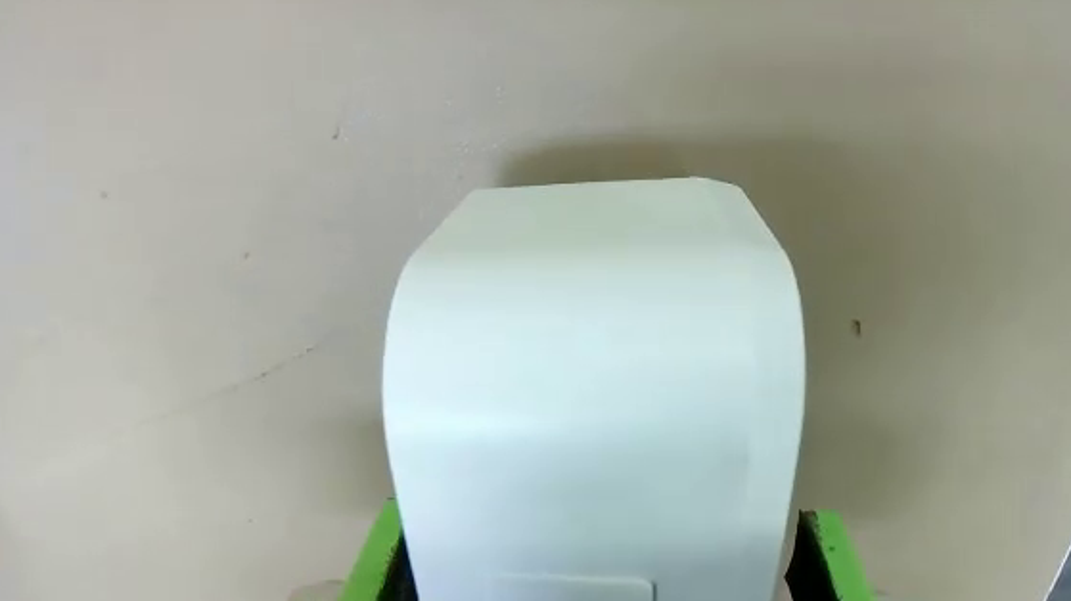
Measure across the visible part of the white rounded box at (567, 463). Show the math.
Physical size ~ 4.8 cm
Edges: (389, 462), (795, 465)
Apparent size = sqrt((795 - 389)**2 + (465 - 462)**2) = 406 px
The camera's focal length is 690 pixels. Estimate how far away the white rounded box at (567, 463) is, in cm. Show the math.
Depth = focal length * physical size / apparent size = 690 * 4.8 / 406 = 8.2 cm
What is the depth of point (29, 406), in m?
0.15
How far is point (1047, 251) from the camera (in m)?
0.13
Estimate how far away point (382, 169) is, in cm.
12.9
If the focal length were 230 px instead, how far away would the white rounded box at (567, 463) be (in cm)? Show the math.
Depth = focal length * physical size / apparent size = 230 * 4.8 / 406 = 2.7 cm
